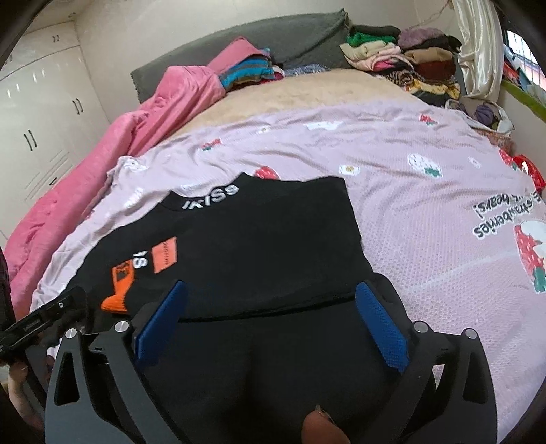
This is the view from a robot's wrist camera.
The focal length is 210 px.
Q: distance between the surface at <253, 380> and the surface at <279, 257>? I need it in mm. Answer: 126
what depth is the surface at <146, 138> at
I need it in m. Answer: 0.74
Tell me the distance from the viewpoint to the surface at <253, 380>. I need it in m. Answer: 0.14
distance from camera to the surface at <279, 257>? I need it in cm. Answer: 22
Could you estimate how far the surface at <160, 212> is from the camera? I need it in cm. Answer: 31
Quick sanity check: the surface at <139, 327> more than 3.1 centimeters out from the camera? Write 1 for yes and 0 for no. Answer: 1
